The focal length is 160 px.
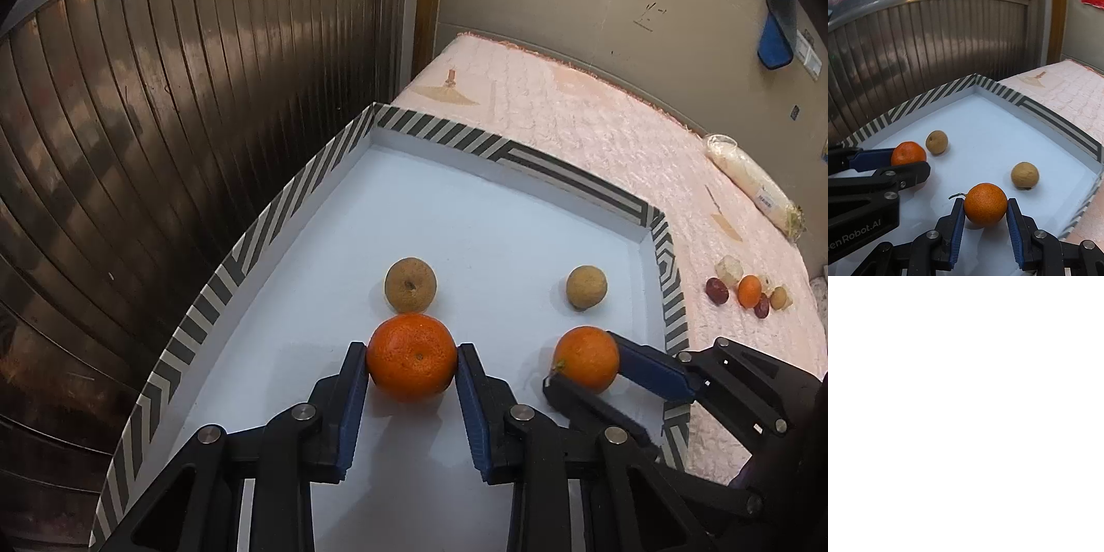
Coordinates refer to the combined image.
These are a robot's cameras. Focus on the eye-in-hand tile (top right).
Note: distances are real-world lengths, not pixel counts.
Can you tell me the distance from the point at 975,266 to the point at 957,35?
42.6 centimetres

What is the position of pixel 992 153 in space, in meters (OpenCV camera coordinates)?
(0.028, 0.016, 0.170)

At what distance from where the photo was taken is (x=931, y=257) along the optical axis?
0.188ft

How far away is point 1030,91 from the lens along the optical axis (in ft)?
0.884

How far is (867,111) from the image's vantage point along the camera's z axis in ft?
0.964

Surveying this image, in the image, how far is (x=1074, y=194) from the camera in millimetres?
123

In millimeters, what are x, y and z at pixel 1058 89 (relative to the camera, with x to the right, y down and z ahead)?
(181, -105, 278)

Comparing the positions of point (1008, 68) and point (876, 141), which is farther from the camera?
point (1008, 68)

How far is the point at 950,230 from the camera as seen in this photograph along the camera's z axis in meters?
0.077

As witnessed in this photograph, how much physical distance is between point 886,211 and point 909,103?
0.166 metres

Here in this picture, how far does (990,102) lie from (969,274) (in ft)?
0.719

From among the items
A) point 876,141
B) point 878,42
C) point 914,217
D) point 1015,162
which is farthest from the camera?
point 878,42

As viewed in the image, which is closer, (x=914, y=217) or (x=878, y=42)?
(x=914, y=217)

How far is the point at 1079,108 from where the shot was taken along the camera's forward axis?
22.7 centimetres

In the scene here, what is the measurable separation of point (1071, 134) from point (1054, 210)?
3.32 inches

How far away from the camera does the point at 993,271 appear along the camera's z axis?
8.8 cm

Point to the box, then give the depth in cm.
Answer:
(1061,125), 15.8 cm

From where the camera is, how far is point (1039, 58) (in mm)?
581
